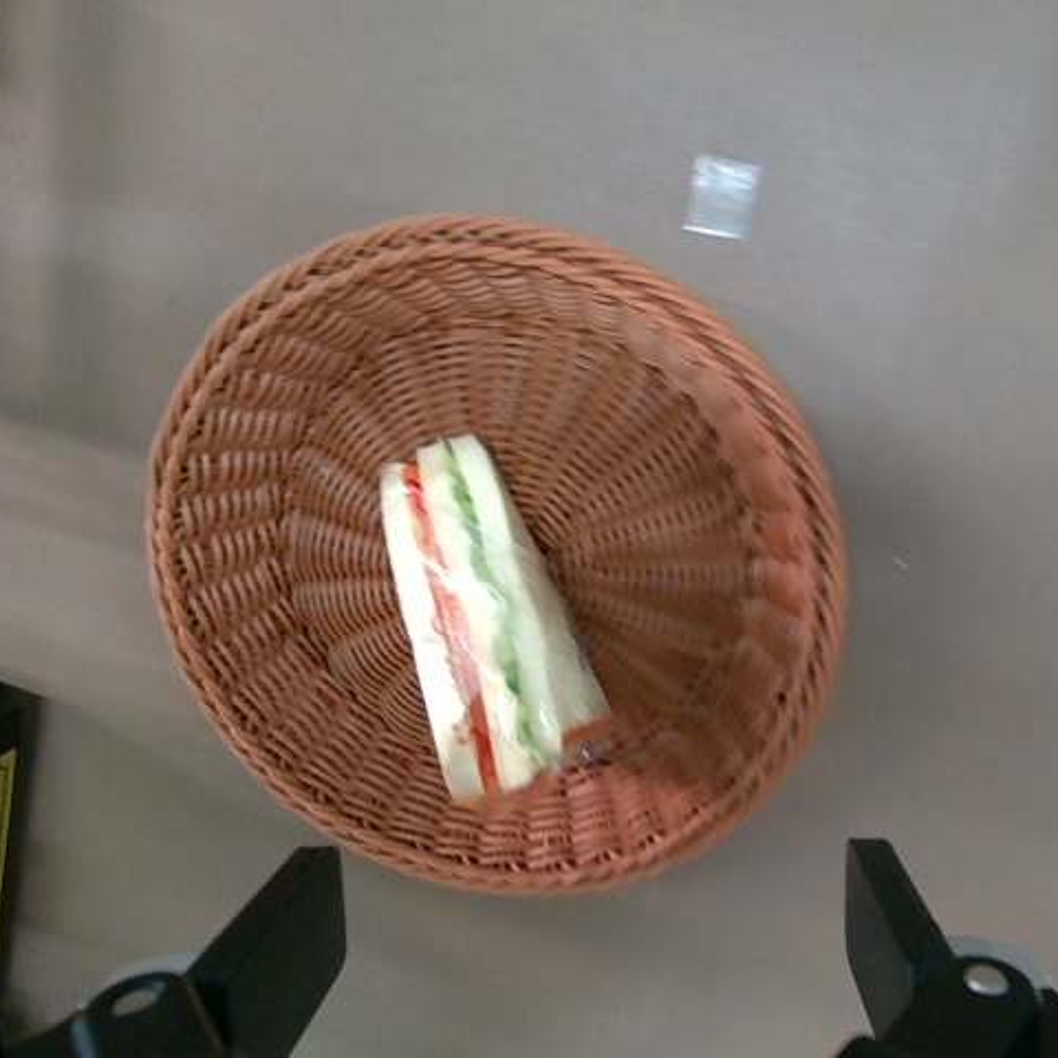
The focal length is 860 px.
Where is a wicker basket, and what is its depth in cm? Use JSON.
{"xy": [657, 461], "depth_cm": 37.5}
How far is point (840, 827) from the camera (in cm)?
42.9
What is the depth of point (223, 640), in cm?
38.7
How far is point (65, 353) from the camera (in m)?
0.404
